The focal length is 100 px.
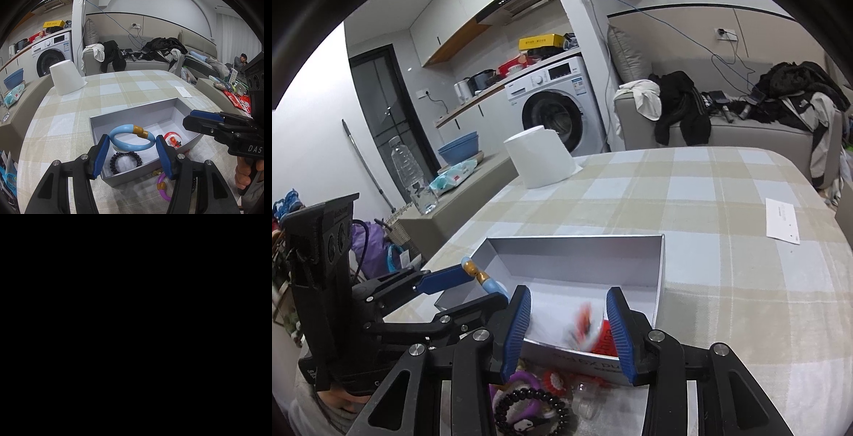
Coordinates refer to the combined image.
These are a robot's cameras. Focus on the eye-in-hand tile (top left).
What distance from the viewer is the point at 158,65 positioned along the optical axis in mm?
1196

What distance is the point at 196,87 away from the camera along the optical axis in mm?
432

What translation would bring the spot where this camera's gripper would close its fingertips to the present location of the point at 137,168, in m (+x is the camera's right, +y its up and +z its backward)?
(0.006, -0.022, 0.038)

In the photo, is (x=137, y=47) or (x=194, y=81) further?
(x=194, y=81)

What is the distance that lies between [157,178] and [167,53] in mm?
1470

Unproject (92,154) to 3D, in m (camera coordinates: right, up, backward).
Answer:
(-0.034, -0.036, -0.077)

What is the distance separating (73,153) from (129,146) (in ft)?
0.394

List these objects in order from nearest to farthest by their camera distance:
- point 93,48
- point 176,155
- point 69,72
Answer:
1. point 176,155
2. point 69,72
3. point 93,48

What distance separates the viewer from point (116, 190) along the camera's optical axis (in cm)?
11.8

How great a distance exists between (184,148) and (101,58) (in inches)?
42.87

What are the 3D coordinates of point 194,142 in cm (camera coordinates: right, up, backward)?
(10.7, -5.2, -14.5)

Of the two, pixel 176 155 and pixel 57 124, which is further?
pixel 57 124

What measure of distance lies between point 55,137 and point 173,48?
1.549m

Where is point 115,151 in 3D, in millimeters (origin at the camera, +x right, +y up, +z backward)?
(-30, -71, -172)

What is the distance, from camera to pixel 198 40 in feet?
5.362

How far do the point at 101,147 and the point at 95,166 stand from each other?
0.078ft

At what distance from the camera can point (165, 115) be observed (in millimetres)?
223

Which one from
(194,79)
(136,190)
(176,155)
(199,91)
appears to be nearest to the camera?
(176,155)

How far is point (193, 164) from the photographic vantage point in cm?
6.7

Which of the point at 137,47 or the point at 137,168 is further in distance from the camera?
the point at 137,47

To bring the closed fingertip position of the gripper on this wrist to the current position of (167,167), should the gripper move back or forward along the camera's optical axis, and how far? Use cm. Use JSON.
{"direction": "back", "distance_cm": 5.9}

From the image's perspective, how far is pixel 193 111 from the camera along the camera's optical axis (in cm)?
14.1

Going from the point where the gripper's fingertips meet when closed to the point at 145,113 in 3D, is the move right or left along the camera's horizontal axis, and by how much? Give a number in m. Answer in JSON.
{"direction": "right", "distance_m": 0.026}

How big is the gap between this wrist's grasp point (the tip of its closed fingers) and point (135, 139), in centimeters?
6.7

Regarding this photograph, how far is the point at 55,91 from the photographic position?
0.343 m

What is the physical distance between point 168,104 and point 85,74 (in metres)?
1.136

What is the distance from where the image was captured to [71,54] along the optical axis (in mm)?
951
